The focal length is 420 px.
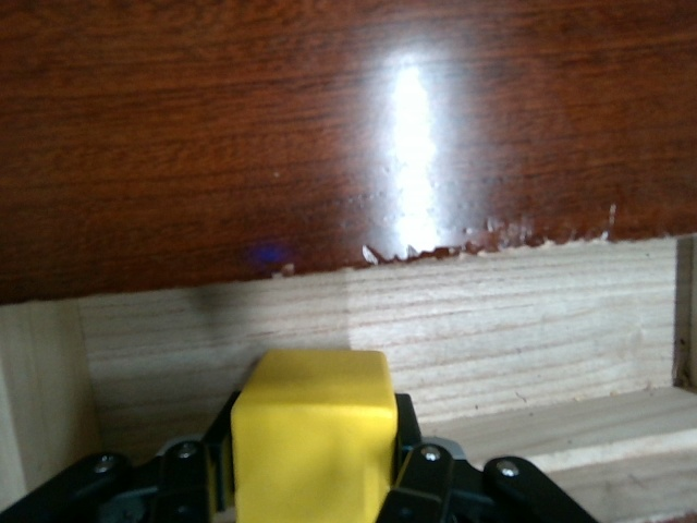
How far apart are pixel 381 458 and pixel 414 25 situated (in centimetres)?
12.2

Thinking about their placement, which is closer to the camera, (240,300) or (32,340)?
(32,340)

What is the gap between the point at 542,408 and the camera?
0.23 m

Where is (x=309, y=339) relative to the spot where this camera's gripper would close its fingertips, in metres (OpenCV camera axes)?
(-0.009, -0.023, 0.038)

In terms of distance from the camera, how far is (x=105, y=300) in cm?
18.6

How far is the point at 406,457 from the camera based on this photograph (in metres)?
0.12

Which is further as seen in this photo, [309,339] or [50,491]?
[309,339]

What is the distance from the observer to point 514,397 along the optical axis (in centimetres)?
22.4

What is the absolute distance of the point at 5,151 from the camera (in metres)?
0.10

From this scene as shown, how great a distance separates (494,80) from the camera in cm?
11.3

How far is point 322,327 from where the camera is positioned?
20.2 cm

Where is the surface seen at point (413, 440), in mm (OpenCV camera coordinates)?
(18, 52, 123)

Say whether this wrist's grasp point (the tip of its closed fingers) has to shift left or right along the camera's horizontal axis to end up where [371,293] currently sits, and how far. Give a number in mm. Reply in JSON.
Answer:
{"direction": "right", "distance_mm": 21}

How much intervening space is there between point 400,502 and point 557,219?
8.5cm

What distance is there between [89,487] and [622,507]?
0.731 ft

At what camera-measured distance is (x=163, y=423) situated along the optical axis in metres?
0.20

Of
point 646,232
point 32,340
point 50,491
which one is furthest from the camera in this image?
point 32,340

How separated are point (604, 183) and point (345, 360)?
10.4 centimetres

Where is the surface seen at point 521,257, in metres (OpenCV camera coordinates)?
(0.088, -0.003, 0.217)

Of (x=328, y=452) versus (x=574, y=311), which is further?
(x=574, y=311)

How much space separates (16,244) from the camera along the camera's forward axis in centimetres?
10.1

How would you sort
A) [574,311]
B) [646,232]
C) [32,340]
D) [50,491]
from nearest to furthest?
[50,491] → [646,232] → [32,340] → [574,311]

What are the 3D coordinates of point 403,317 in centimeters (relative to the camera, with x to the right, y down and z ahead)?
(2.6, 2.7, 20.9)

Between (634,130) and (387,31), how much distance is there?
0.251 ft

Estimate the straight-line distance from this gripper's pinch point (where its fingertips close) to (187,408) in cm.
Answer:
7.3

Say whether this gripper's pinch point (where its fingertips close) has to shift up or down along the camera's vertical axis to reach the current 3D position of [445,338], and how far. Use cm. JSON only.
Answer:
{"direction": "up", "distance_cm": 2.2}

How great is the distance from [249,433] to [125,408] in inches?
4.03
